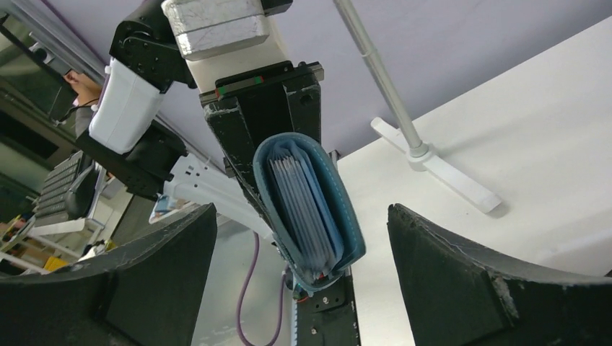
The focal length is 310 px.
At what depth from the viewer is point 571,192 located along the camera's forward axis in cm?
42.3

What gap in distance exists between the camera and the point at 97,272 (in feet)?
0.229

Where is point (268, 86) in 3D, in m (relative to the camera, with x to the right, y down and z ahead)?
(-0.021, -0.052, 0.186)

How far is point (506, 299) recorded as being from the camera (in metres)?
0.062

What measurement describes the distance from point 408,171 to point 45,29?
757 millimetres

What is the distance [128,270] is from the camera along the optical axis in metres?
0.075

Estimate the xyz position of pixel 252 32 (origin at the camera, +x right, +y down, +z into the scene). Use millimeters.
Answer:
(-23, -64, 140)

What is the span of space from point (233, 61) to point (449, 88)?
646 millimetres

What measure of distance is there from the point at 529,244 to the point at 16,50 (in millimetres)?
821

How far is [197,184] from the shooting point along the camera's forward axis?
47.5 cm

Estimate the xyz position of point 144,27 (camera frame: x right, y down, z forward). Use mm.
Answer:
(-130, -120, 252)

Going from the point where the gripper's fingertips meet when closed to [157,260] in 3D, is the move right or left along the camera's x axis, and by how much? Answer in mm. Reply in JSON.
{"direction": "left", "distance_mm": 41}

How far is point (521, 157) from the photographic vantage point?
1.630ft

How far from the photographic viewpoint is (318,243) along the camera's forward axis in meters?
0.143

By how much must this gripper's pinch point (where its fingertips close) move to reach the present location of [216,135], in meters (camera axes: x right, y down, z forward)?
(-0.051, -0.040, 0.037)

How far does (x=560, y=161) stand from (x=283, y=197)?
0.499 meters

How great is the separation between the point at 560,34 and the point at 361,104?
411mm

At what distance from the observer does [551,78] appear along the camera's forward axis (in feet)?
1.822

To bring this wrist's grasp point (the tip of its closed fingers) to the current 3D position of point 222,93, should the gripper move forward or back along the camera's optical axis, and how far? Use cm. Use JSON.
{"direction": "forward", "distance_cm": 3.6}

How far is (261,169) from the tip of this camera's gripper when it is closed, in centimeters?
2.7

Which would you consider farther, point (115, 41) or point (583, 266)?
point (583, 266)

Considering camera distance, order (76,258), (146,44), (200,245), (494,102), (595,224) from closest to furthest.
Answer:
(200,245) → (146,44) → (595,224) → (494,102) → (76,258)

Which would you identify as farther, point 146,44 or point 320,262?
point 146,44

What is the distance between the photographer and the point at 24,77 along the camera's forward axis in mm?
577

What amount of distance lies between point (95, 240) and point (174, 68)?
4.659 meters

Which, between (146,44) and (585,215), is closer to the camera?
(146,44)

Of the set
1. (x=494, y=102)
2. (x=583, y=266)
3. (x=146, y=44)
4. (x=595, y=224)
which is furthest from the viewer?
(x=494, y=102)
